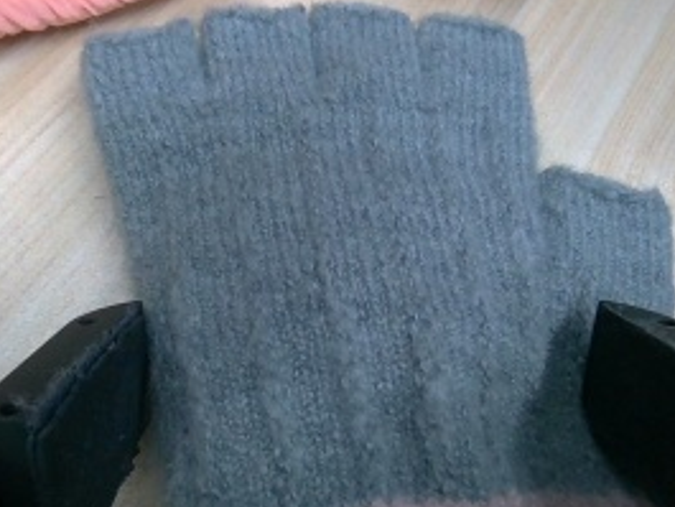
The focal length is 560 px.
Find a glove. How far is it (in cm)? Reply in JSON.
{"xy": [375, 271], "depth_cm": 8.8}
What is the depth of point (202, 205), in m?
0.09
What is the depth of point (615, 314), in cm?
8.4
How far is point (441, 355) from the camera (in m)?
0.09
